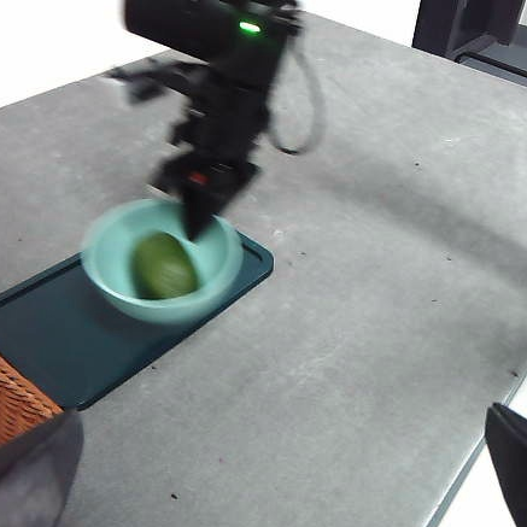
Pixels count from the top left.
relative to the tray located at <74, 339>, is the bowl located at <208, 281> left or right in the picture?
right

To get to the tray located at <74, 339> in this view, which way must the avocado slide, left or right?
left

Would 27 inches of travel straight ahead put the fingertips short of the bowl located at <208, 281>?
no

